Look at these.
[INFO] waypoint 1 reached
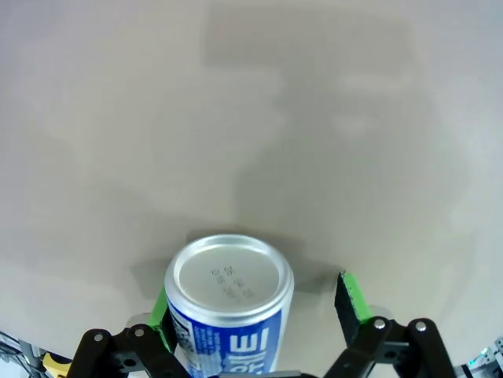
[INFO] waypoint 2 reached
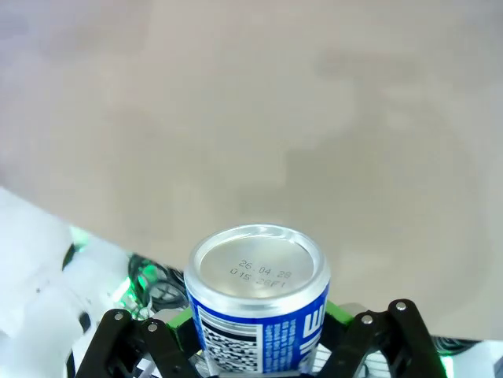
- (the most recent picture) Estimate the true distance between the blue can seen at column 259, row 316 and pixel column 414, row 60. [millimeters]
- 194 millimeters.
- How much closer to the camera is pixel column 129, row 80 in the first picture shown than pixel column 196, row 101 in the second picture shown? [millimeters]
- 127 millimeters.
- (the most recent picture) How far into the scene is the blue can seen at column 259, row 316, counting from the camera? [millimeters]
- 82 millimeters.
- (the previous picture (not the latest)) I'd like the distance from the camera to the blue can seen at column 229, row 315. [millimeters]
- 85 millimeters.
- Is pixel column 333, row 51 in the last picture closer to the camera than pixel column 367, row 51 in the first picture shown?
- No.
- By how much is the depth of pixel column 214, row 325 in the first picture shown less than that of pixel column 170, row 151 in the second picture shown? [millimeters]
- 156 millimeters.
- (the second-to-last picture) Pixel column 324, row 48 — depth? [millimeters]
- 88 millimeters.
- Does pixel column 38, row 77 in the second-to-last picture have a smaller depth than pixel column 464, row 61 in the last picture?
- Yes.
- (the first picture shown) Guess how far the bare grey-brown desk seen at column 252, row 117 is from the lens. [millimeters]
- 100 millimeters.
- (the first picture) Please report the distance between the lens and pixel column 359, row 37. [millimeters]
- 85 millimeters.
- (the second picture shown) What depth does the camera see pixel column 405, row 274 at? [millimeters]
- 230 millimeters.
